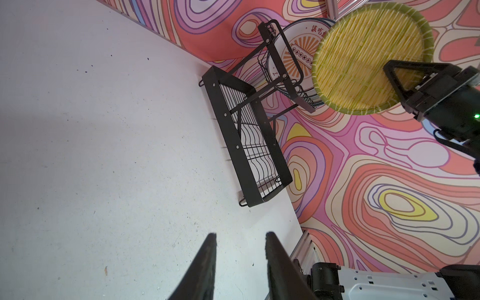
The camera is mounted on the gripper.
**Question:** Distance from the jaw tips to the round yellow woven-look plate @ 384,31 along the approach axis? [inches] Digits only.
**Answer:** 11.3

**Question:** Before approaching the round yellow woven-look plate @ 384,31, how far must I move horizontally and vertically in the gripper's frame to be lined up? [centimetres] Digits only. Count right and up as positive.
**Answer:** 25.2, 12.5

